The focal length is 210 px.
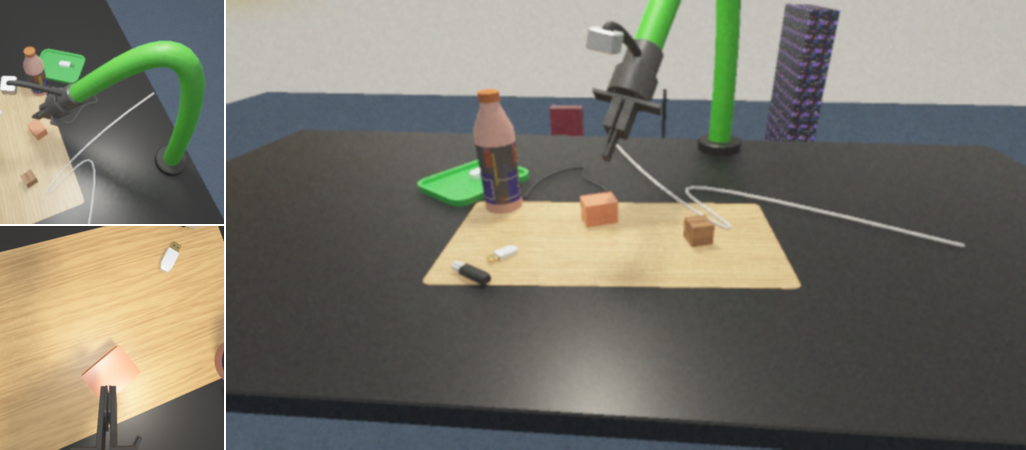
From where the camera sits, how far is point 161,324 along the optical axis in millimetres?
248

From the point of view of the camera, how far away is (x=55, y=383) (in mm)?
231

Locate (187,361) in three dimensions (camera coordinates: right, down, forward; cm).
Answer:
(9.2, 2.9, 24.8)

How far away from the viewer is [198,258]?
0.854ft

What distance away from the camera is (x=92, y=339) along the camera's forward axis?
9.40 inches

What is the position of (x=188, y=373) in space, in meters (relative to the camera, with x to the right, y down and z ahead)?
(0.093, 0.044, 0.247)

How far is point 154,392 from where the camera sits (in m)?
0.241

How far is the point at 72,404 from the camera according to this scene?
231 mm

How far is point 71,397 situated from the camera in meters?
0.232

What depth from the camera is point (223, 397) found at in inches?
9.82

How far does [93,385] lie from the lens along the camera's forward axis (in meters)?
0.201

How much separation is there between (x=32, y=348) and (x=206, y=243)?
251mm

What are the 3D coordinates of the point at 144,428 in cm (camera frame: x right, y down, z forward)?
(3.7, 10.5, 23.7)
